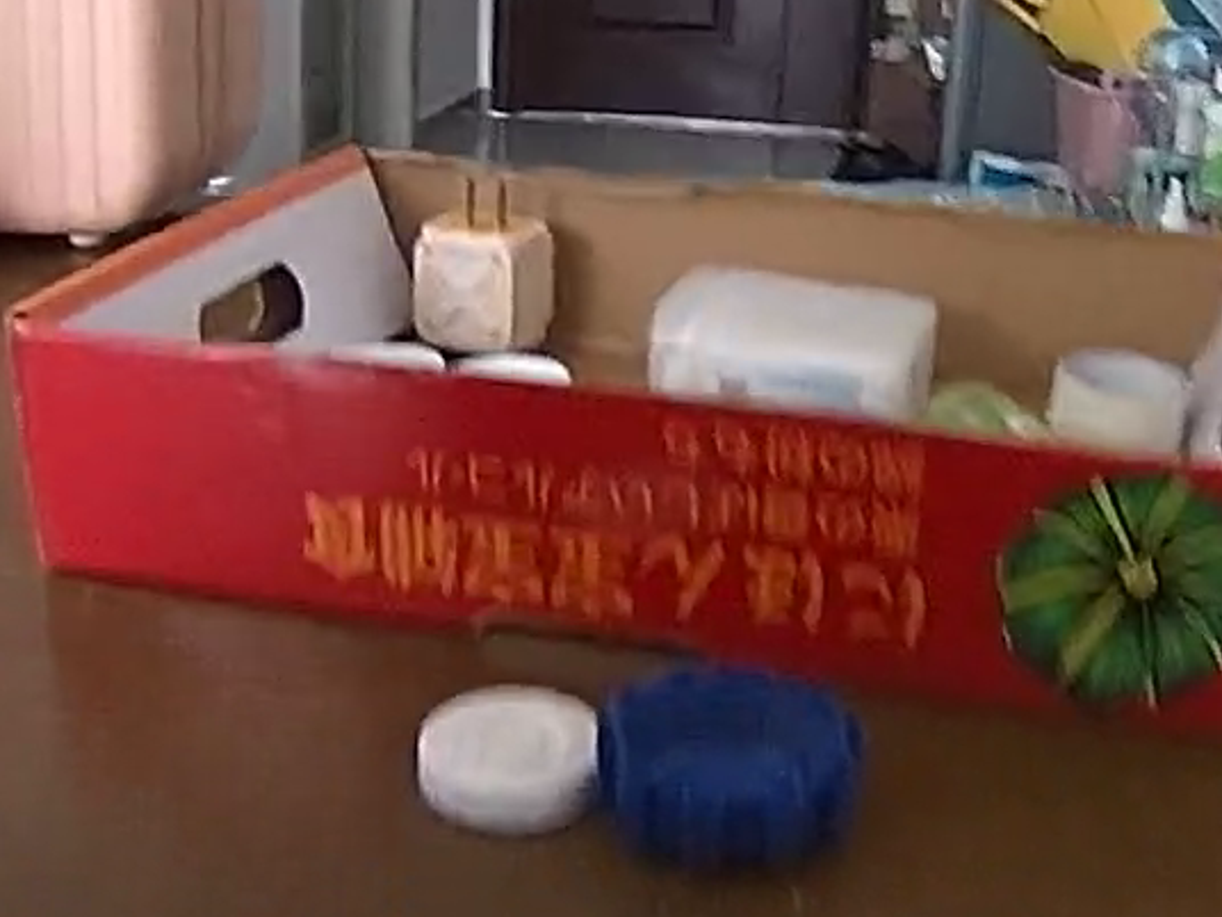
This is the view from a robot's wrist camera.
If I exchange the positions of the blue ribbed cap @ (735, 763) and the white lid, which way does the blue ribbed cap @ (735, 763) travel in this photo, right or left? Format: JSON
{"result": "left"}
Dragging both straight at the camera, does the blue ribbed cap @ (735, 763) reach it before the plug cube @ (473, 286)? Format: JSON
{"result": "yes"}
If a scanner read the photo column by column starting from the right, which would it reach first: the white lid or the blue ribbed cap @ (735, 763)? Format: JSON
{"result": "the blue ribbed cap"}
